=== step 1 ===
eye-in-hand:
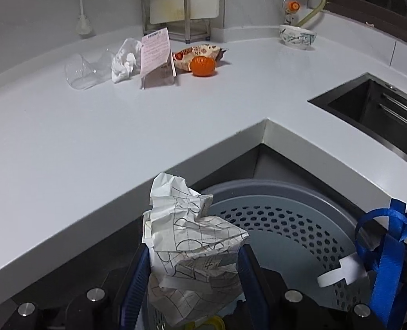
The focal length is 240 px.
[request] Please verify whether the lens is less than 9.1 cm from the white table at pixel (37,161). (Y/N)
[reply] N.
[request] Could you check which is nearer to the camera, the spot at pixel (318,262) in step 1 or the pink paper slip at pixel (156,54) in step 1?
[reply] The spot at pixel (318,262) in step 1.
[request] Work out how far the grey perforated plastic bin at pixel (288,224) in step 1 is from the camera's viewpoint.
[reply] Roughly 30.5 cm.
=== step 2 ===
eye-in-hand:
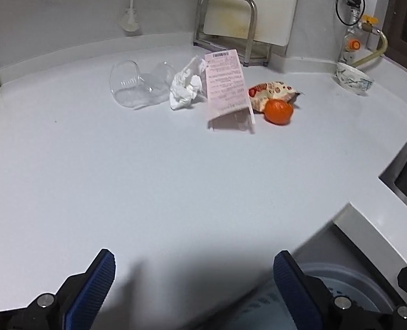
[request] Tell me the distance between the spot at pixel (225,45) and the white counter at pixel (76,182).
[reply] Roughly 53.3 cm.
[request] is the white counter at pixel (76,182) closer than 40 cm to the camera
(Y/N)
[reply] Y.
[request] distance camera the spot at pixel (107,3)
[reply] Roughly 44.8 cm.
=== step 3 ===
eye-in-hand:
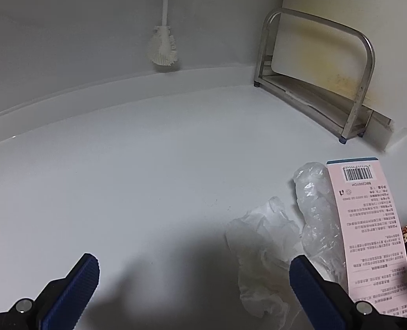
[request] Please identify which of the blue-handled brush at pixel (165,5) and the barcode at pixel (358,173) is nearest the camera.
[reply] The barcode.
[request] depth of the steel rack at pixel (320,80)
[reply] Roughly 33.5 cm.
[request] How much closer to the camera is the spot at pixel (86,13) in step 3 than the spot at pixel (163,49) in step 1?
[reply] 11.8 cm.
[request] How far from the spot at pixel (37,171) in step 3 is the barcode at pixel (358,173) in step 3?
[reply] Roughly 32.1 cm.
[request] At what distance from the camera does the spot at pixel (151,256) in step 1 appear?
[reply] Roughly 10.5 cm.
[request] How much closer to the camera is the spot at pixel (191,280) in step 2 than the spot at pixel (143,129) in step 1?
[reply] 10.4 cm.
